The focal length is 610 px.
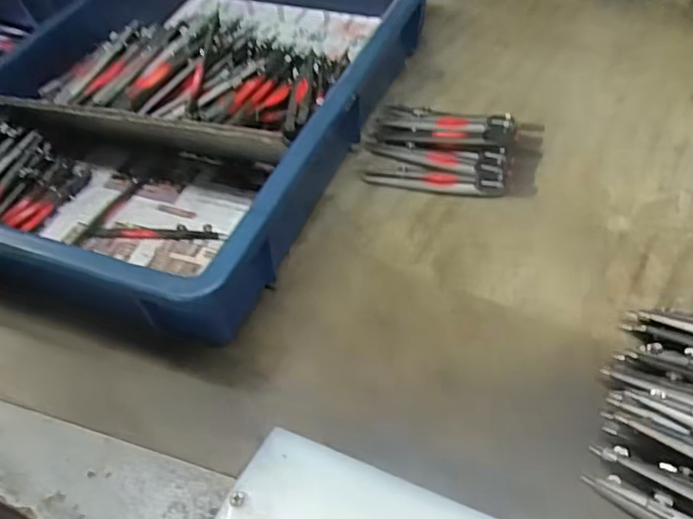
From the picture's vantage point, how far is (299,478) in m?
0.309

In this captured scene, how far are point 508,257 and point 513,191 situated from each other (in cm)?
5.9

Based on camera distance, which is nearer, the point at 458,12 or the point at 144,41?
the point at 144,41

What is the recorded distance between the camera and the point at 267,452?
0.323 m

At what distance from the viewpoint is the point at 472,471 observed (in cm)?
31.4

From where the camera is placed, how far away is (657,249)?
40.0 centimetres

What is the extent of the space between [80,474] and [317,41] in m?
0.443

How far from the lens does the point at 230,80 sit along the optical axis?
0.474m

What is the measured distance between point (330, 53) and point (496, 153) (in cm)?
21.7

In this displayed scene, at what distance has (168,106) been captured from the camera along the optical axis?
461mm

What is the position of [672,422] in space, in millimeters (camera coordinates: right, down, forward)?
(162, 81, 302)

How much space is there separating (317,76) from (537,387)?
28.7 cm

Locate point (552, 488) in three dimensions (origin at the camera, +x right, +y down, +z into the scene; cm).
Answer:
(10.3, 11.4, 30.5)

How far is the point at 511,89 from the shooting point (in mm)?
529

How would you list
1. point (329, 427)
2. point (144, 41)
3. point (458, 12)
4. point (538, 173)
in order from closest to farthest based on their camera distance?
point (329, 427) → point (538, 173) → point (144, 41) → point (458, 12)

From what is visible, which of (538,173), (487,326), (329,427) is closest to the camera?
(329,427)

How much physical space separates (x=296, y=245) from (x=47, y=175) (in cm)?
21.4

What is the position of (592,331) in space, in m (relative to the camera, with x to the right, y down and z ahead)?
(0.148, 0.043, 0.366)

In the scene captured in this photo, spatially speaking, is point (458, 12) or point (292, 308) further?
point (458, 12)

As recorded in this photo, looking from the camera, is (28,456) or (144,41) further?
(144,41)

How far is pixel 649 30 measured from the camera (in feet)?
1.863

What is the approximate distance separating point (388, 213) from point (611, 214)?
0.155m

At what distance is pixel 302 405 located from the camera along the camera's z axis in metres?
0.347
